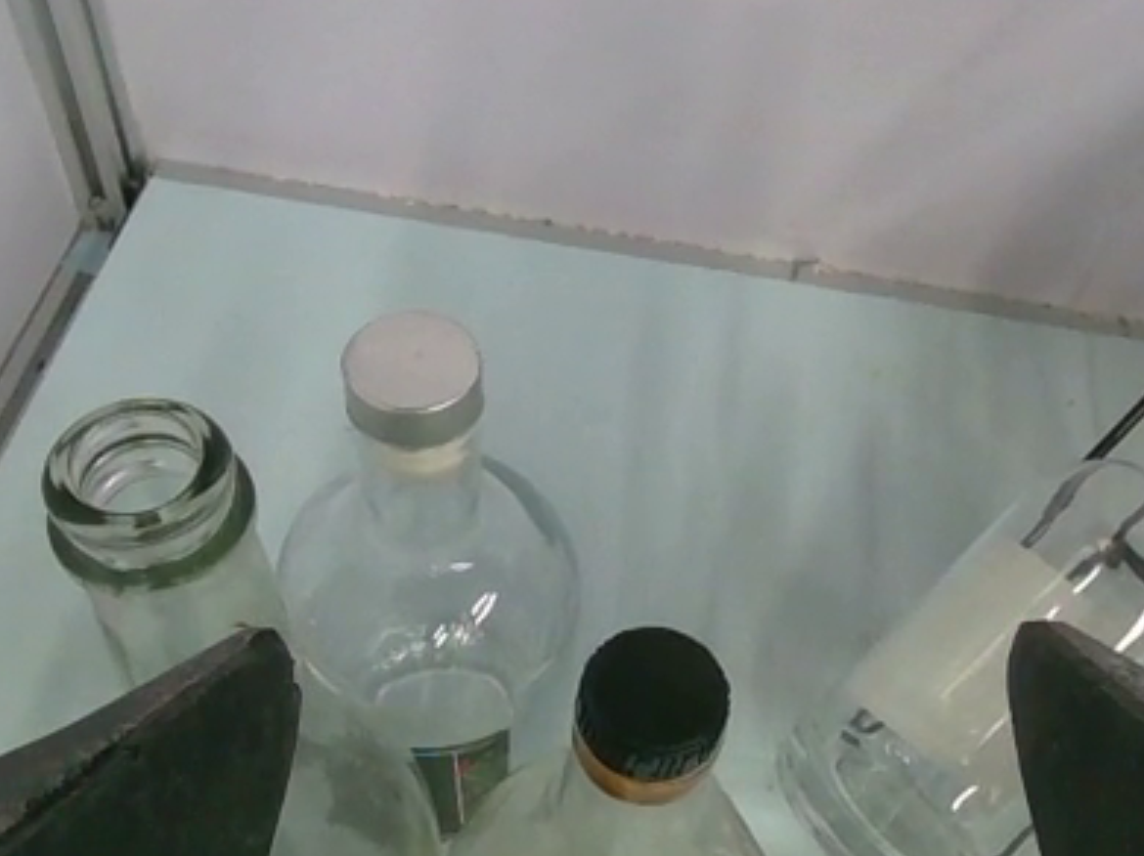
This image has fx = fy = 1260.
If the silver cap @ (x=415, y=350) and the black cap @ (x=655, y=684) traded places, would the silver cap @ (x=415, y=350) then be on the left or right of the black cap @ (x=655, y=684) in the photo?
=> Right.
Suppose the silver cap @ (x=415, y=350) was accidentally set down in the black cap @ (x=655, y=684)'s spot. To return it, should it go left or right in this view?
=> Left.
